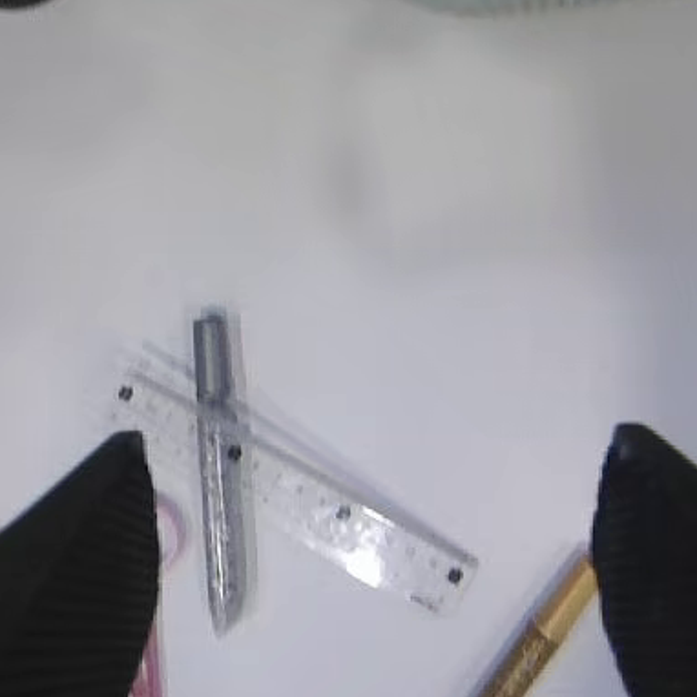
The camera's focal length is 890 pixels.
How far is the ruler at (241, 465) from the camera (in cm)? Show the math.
True size ≈ 16.2 cm
Edges: (117, 383), (455, 607)
Size in pixels = sqrt((455 - 117)^2 + (607 - 383)^2) = 405 px
Depth = focal length * true size / size in pixels = 890 * 16.2 / 405 = 35.6 cm
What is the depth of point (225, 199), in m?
0.366
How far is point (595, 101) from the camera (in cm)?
33.3
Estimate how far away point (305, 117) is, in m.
0.357
